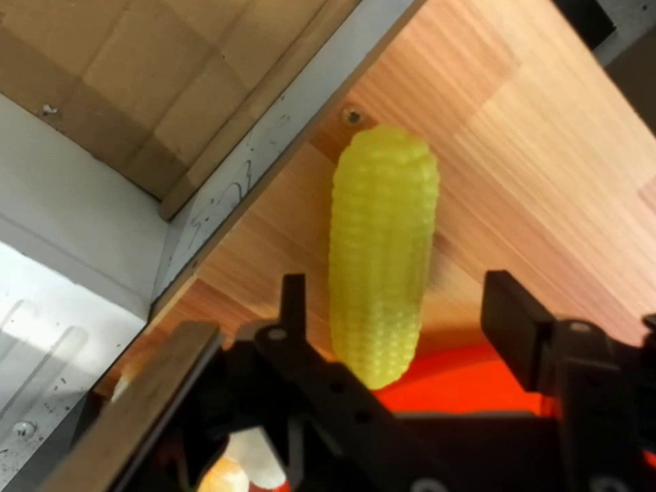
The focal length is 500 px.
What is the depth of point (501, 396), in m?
0.207
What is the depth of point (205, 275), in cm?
17.2
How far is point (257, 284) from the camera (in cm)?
17.7
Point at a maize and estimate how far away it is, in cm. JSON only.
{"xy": [384, 253], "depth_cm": 14.4}
